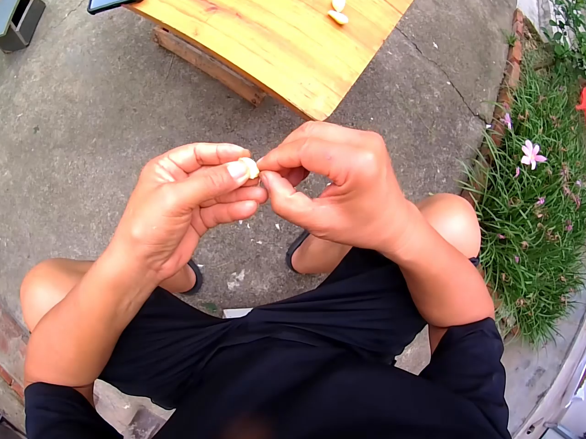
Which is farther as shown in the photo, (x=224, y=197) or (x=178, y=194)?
(x=224, y=197)

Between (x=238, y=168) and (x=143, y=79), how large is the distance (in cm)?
71.1

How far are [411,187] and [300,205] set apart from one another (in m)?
0.76

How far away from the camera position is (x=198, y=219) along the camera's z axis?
254mm

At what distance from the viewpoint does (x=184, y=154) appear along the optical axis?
22.8cm

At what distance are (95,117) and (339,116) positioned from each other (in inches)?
29.38

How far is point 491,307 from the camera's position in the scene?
0.29 metres

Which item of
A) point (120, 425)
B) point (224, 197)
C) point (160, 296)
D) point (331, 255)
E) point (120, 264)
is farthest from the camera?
point (120, 425)

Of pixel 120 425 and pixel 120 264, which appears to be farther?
pixel 120 425

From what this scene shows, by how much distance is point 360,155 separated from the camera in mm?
188

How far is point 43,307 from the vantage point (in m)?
0.23

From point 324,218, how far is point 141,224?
0.459 ft

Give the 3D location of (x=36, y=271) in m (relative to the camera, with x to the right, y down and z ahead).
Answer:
(-0.329, 0.075, 0.250)

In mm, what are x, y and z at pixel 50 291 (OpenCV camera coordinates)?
(-295, 96, 246)

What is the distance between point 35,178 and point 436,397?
108.3 centimetres

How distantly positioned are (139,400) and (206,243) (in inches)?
25.47

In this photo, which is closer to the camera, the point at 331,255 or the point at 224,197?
the point at 224,197

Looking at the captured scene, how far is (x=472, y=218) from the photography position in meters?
0.36

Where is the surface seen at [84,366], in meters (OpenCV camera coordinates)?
(-0.209, 0.160, 0.204)

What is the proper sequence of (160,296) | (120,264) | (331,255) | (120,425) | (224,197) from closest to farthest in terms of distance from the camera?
1. (120,264)
2. (224,197)
3. (160,296)
4. (331,255)
5. (120,425)

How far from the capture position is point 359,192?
0.20 metres

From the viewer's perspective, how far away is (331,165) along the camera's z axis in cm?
19.1

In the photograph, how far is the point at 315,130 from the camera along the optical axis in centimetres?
21.0
